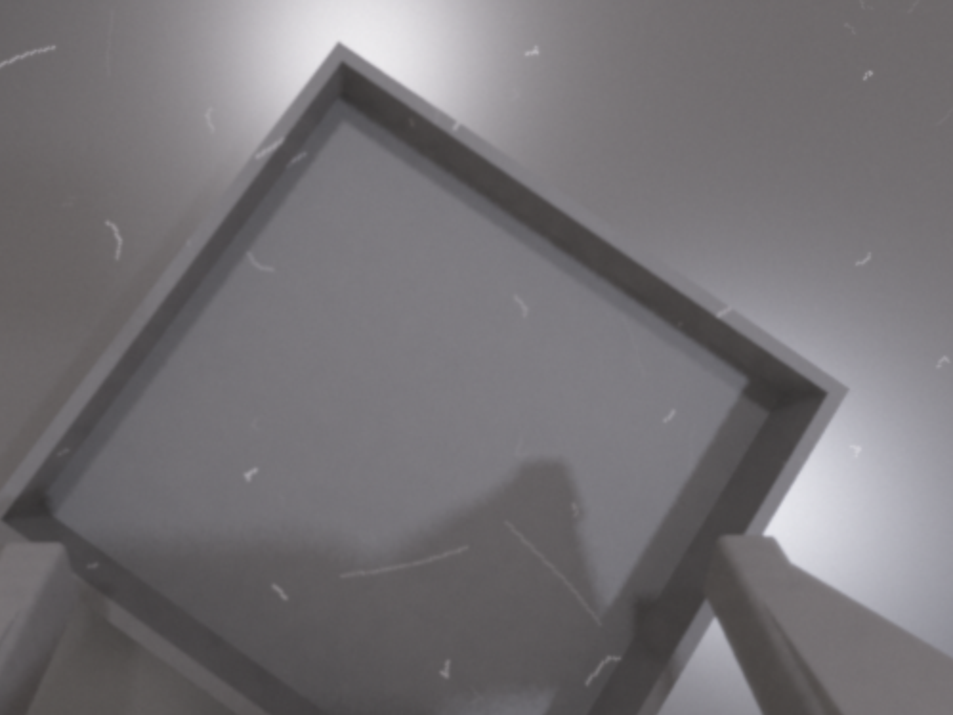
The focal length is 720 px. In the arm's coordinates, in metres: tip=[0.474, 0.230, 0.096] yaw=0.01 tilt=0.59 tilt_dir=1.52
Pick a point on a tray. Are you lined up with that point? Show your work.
Tray: at (417, 444)
Where the gripper would land: (383, 520)
Error right in the picture ≈ 0.006 m
Error up in the picture ≈ 0.012 m
Picture right, in the arm's axes = (cos(yaw), sin(yaw)) = (cos(0.01), sin(0.01)) = (1.000, 0.010)
Picture up, in the arm's axes = (-sin(yaw), cos(yaw)) = (-0.010, 1.000)
Move = error right * picture right + error up * picture up = 0.006 * (1.000, 0.010) + 0.012 * (-0.010, 1.000) = (0.006, 0.012) m
Goal = tip + move = (0.474, 0.230) + (0.006, 0.012) = (0.480, 0.242) m
Length of the move = sqrt(0.006^2 + 0.012^2) = 0.013 m
Lined up (within 0.02 m)? 0.013 < 0.02, so yes
